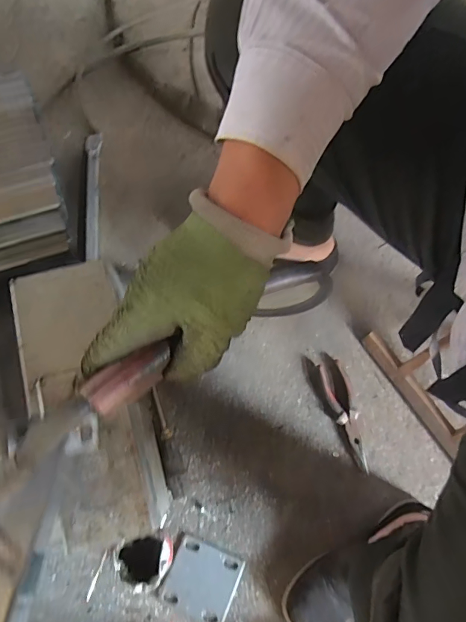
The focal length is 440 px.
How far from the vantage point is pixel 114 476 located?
491mm

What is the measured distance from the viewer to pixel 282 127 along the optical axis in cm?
28.6

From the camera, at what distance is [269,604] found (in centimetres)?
67.0

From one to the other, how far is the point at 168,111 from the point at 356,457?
0.807m

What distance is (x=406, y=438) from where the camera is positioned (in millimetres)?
771

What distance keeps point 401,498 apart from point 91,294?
0.606 metres

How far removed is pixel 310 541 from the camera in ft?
2.325

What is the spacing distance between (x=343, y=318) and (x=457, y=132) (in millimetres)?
448

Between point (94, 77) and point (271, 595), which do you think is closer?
point (271, 595)

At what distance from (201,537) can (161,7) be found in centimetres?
115.1

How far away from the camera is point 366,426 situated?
0.776 metres

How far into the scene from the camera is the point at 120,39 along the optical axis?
3.241 ft

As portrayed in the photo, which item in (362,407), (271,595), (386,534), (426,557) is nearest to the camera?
(426,557)

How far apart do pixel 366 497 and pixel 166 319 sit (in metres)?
0.606

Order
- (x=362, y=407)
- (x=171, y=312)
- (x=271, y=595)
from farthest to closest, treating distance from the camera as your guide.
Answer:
(x=362, y=407) → (x=271, y=595) → (x=171, y=312)

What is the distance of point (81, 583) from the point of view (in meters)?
0.669

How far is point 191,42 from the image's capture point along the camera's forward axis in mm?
986

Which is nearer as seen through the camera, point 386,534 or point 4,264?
point 386,534

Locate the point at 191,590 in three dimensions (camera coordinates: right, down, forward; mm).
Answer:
(-66, 437, 672)

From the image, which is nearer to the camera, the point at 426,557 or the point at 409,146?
the point at 426,557

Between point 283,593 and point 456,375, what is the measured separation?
0.480 m

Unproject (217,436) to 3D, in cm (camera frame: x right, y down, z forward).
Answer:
(-2.8, 21.7, 75.2)

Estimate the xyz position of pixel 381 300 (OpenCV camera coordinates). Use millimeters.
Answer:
(280, -19, 837)
